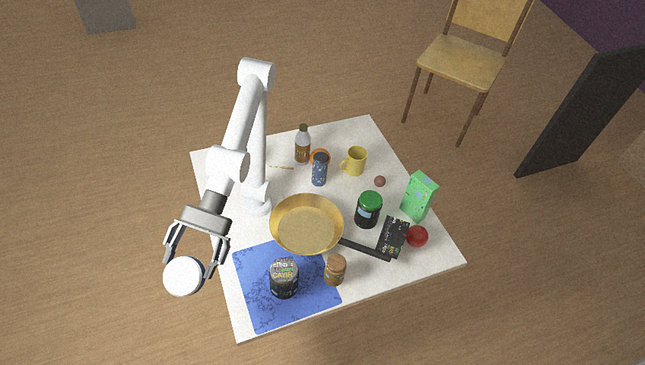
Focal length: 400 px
**Question:** How far does the can at [183, 276] lie from the point of view of this shot in metres?
**Answer:** 0.86

**Question:** Compared to the jar at [284, 277], how much farther from the lens is the box at [418, 196] in metres?
**Answer:** 0.20

**Question:** What's the camera depth reading for the spot at pixel [191, 182] in metres?
**Answer:** 2.23

**Question:** Please tell me the depth of the spot at pixel [417, 239] as seen from the camera. (Unit: metres)
**Answer:** 1.27

**Question:** Relative to the camera, is the spot at pixel [195, 194] farther off than the spot at pixel [345, 153]? Answer yes or no.
**Answer:** yes

**Question:** Depth of the spot at pixel [30, 131] minus depth of the spot at pixel [283, 280] in metres?
**Answer:** 1.30

**Question:** camera to the spot at pixel [290, 214] distance pls
(Unit: metres)
**Answer:** 1.36

